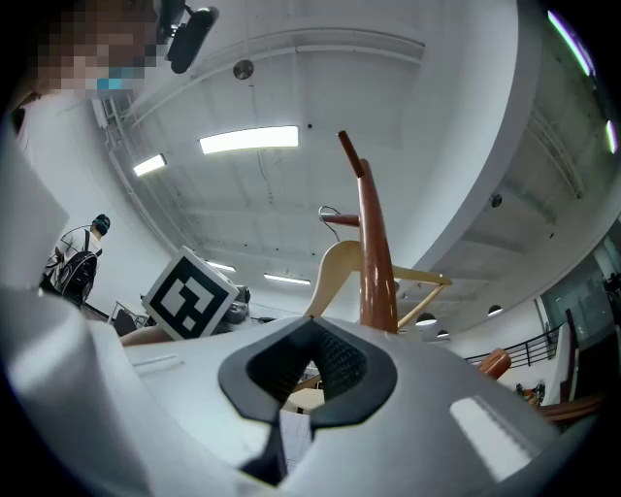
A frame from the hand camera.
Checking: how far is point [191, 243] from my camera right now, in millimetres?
3912

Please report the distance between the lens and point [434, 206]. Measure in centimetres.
100.8

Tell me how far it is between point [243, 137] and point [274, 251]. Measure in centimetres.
335.4

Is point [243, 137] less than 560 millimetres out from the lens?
No

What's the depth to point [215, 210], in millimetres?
3254

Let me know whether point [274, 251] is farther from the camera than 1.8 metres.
Yes

